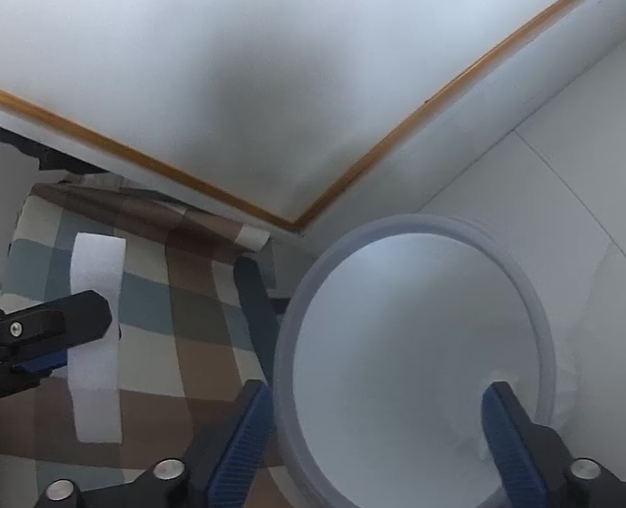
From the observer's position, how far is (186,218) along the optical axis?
41.2 centimetres

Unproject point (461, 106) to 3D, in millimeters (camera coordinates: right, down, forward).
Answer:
(157, -165, 401)

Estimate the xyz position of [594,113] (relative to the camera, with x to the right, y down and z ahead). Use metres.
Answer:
(0.327, -0.178, 0.375)

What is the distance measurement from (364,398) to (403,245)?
0.14 m

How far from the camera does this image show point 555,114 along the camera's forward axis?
1.361 ft

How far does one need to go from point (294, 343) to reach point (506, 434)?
22.5 centimetres

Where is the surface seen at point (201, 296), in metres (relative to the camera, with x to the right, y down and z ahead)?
(-0.120, 0.043, 0.416)

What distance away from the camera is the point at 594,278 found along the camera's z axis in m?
0.34

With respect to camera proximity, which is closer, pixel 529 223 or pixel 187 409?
pixel 187 409

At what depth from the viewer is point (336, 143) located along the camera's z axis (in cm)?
41.4

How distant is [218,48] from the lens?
299 mm

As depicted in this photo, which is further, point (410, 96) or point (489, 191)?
point (489, 191)

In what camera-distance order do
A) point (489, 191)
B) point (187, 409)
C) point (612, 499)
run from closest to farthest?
point (612, 499)
point (187, 409)
point (489, 191)

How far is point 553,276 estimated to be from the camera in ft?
1.23

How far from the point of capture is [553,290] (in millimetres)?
372

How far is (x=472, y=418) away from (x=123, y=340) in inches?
13.05

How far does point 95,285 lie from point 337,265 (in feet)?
0.56

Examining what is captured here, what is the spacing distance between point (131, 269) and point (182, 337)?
0.283 feet

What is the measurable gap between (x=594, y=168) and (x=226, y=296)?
0.44 meters

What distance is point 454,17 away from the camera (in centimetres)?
32.1

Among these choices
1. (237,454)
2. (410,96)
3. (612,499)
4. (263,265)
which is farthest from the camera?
(263,265)

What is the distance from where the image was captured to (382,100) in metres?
0.39

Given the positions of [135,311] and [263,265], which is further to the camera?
[263,265]
